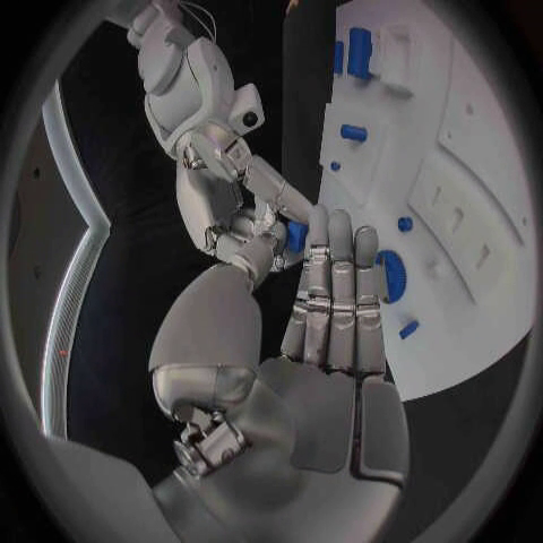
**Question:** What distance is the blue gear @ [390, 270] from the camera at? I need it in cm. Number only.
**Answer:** 16.7

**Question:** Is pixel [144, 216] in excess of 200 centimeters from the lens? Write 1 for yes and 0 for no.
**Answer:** 0

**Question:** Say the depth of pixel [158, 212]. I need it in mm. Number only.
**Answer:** 1197

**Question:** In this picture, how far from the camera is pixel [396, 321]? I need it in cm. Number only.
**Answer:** 17.7

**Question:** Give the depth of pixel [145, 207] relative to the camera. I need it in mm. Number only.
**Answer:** 1303

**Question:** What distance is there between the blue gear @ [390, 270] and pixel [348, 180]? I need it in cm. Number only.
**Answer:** 13.6

